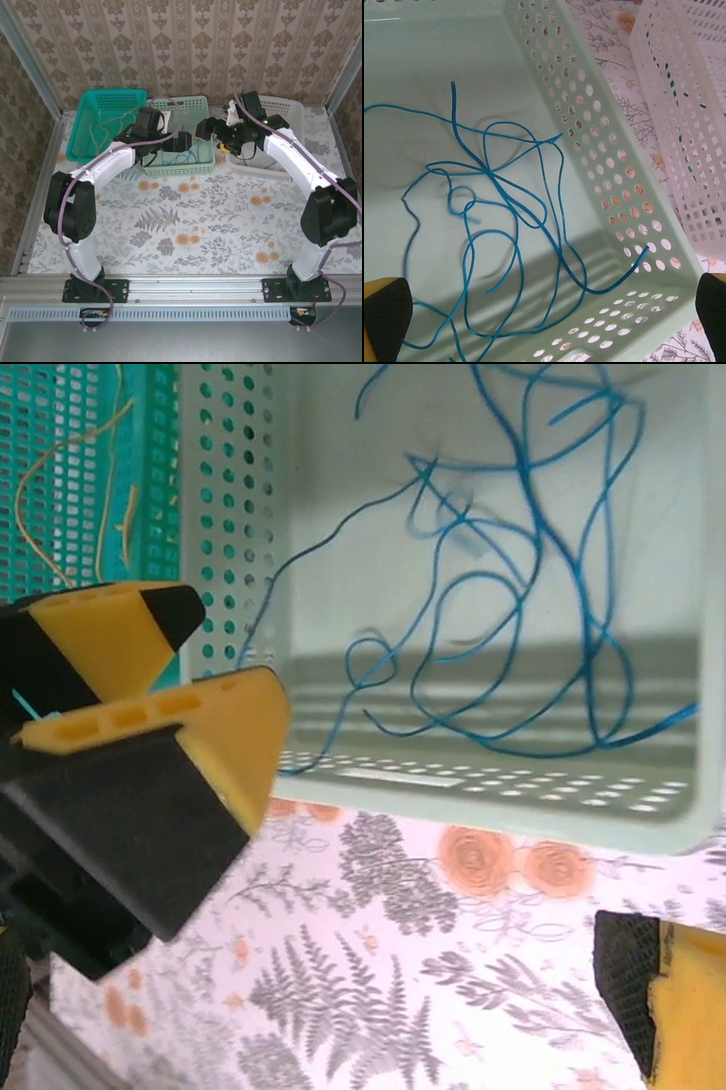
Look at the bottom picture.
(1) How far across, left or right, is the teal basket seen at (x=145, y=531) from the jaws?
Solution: 0.087 m to the left
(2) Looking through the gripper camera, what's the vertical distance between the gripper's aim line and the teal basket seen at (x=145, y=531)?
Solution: 0.033 m up
